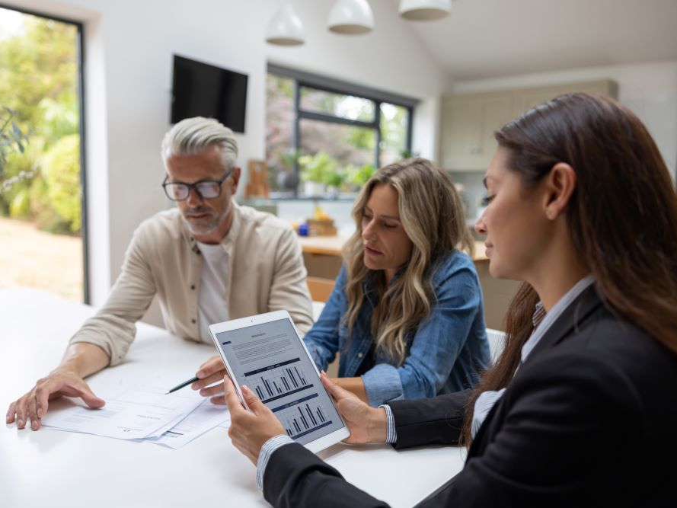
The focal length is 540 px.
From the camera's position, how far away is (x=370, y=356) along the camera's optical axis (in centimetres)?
148

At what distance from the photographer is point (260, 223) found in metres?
1.91

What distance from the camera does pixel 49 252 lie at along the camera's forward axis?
3.80m

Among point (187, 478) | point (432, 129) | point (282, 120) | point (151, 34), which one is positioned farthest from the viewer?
point (432, 129)

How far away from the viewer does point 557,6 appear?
16.8ft

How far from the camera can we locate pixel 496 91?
20.1 feet

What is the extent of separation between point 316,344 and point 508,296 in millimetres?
1121

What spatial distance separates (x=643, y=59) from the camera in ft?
18.1

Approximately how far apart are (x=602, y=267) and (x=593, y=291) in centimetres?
5

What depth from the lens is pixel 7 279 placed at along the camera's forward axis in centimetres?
363

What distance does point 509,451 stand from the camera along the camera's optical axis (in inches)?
23.9

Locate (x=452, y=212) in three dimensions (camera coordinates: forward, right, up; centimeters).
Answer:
(146, 31, 11)

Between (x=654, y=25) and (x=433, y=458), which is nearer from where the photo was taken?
(x=433, y=458)

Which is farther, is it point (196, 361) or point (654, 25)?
point (654, 25)

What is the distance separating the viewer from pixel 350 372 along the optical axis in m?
1.48

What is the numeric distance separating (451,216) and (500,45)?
5080 mm

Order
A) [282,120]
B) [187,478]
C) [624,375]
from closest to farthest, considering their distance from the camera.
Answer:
[624,375]
[187,478]
[282,120]

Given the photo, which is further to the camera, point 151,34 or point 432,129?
point 432,129

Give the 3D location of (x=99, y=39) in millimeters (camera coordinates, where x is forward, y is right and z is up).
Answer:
(3219, -1442, 1290)

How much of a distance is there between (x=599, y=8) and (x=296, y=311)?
4.88 meters

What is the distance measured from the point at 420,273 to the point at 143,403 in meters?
0.74

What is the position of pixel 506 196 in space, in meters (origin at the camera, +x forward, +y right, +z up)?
(0.75, 0.23, 0.08)

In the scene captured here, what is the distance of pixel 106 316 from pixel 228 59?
292 cm
